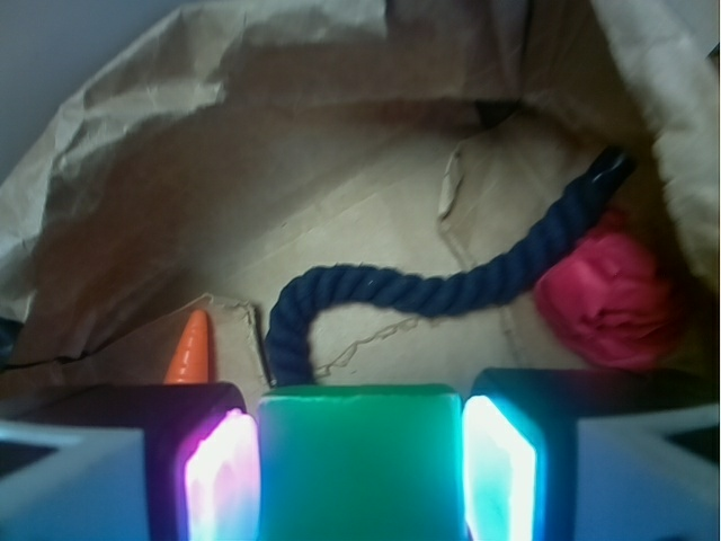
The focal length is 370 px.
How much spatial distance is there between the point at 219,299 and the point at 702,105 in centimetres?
17.4

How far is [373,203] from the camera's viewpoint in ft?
0.596

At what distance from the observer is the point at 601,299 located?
0.400 feet

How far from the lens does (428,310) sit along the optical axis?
0.157 meters

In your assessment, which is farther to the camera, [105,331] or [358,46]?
[105,331]

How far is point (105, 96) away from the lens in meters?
0.102

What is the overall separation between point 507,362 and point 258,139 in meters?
0.146

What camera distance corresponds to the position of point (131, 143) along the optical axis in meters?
0.107

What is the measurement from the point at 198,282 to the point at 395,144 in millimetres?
120

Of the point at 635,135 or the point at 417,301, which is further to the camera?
the point at 417,301

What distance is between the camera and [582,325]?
128 mm

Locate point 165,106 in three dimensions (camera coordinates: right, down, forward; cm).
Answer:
(-5.4, -5.1, 10.9)

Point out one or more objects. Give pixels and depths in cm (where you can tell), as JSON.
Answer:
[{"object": "pink ball", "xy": [615, 294], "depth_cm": 12.0}, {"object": "orange carrot", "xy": [189, 349], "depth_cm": 16.6}, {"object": "green block", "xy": [361, 463]}, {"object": "dark blue rope", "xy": [439, 287]}, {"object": "brown paper bag", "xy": [169, 169], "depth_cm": 14.7}]

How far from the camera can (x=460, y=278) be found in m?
0.153

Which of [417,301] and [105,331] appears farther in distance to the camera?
[105,331]

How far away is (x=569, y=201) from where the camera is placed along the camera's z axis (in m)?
0.134

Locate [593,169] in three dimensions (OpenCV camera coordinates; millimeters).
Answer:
(91, -38, 130)

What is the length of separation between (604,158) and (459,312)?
79 millimetres
